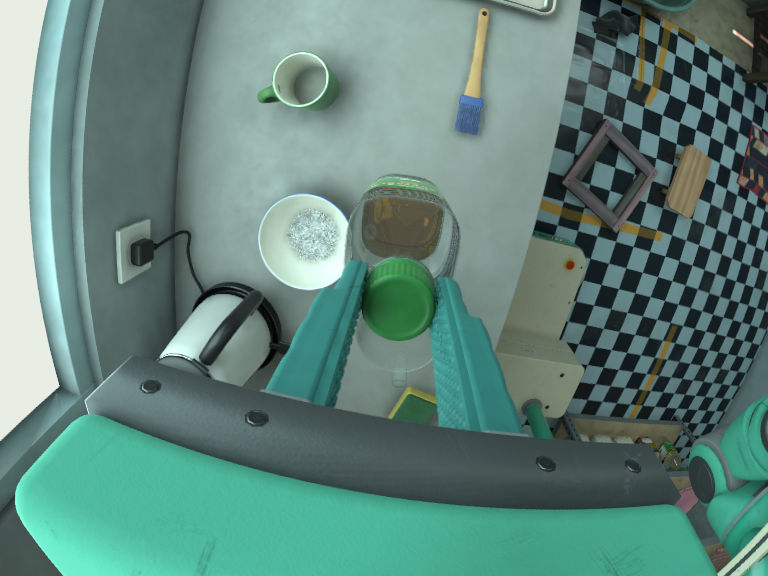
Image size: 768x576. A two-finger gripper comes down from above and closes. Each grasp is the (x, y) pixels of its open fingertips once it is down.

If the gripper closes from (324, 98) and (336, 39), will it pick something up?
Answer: No

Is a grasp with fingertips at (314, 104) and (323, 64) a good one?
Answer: No

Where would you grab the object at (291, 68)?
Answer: [[276, 106], [299, 49]]

